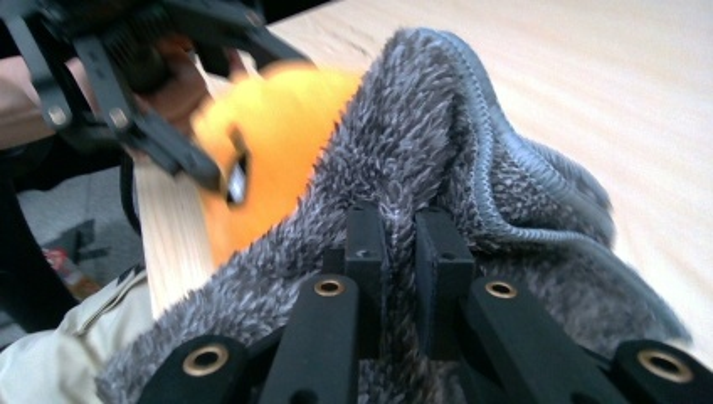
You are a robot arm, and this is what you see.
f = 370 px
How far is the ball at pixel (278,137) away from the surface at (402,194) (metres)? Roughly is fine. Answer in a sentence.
The distance from the ball at pixel (278,137) to the surface at (402,194) is 0.05 metres.
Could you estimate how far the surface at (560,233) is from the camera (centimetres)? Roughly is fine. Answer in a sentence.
The surface at (560,233) sits 9 centimetres from the camera.
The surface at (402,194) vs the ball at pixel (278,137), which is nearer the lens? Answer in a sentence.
Of the surface at (402,194) and the ball at pixel (278,137), the one in front from the camera's view is the surface at (402,194).
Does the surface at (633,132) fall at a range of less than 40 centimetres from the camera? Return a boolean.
true
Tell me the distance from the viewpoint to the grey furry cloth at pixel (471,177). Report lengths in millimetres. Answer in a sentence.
The estimated depth of the grey furry cloth at pixel (471,177) from the camera is 91 millimetres.
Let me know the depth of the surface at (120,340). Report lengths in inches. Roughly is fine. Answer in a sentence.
Looking through the camera, the surface at (120,340) is about 11 inches away.
